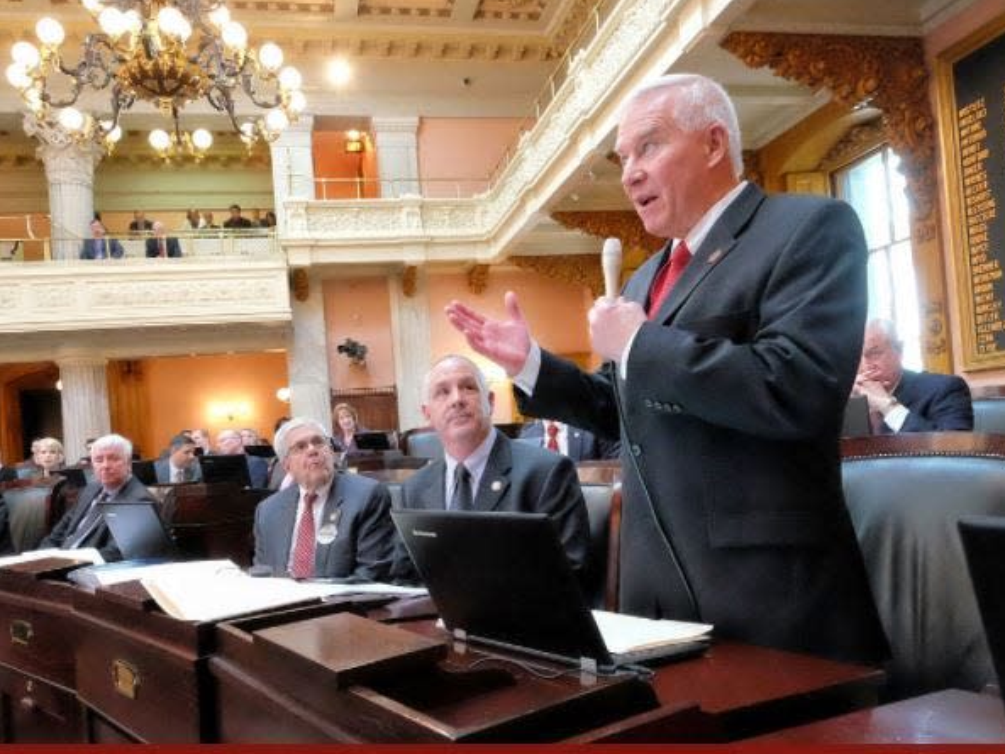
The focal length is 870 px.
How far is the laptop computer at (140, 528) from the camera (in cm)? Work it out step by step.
Opposite edges: (104, 506), (174, 559)
Actual span across the view ≈ 27.4 cm
Apparent span = √((174 − 104)² + (559 − 506)²) = 88 px
Depth = focal length × actual span / apparent span = 870 × 27.4 / 88 = 270.9 cm
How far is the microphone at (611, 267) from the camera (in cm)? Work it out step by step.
Opposite edges: (611, 237), (611, 298)
Actual span across the view ≈ 8.6 cm
Apparent span = 298 − 237 = 61 px
Depth = focal length × actual span / apparent span = 870 × 8.6 / 61 = 122.7 cm
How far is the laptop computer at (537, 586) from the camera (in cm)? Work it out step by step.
Opposite edges: (410, 562), (711, 628)
Actual span across the view ≈ 37.1 cm
Apparent span = √((711 − 410)² + (628 − 562)²) = 308 px
Depth = focal length × actual span / apparent span = 870 × 37.1 / 308 = 104.8 cm
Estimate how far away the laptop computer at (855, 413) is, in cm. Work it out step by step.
Opposite edges: (857, 394), (857, 437)
Actual span across the view ≈ 15.7 cm
Apparent span = 437 − 394 = 43 px
Depth = focal length × actual span / apparent span = 870 × 15.7 / 43 = 317.7 cm
